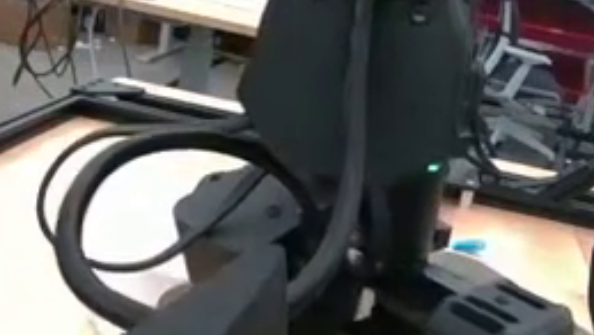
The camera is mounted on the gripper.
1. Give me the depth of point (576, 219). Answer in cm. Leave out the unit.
74.2
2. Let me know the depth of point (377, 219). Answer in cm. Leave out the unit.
26.4
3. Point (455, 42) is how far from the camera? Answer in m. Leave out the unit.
0.200
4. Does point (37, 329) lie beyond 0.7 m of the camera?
Nope
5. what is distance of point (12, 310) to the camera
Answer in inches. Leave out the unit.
17.9
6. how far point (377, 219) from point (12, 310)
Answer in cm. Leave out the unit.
27.9
